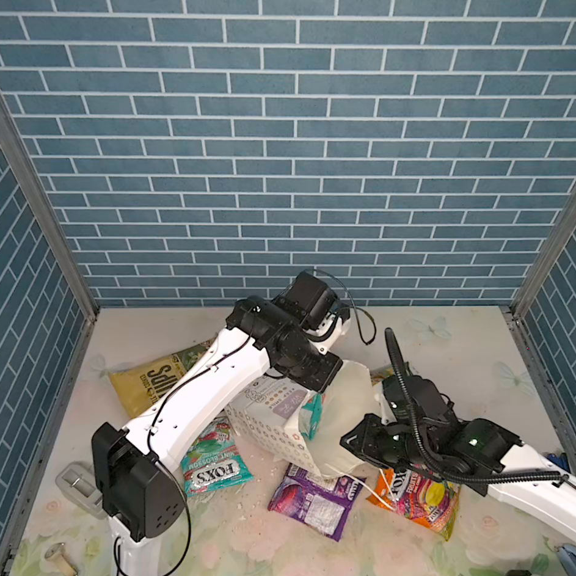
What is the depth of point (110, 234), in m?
1.095
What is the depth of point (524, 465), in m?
0.517
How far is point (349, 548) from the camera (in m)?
0.841
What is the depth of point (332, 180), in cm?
97.7
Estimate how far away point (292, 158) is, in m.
0.942
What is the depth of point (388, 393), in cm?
61.7
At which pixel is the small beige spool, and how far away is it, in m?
(55, 552), 0.815 m
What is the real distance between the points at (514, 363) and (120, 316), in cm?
104.8
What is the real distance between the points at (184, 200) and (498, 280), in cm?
83.3
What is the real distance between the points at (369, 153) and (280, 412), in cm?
56.5
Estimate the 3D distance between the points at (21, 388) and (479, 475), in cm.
89.9
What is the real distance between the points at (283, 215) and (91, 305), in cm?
59.5
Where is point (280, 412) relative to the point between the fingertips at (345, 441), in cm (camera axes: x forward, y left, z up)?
3.3, 11.4, 4.6
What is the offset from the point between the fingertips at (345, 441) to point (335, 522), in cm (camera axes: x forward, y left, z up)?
6.6, 1.0, -16.5
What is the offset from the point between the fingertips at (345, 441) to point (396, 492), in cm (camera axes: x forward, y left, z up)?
9.9, -11.1, -11.9
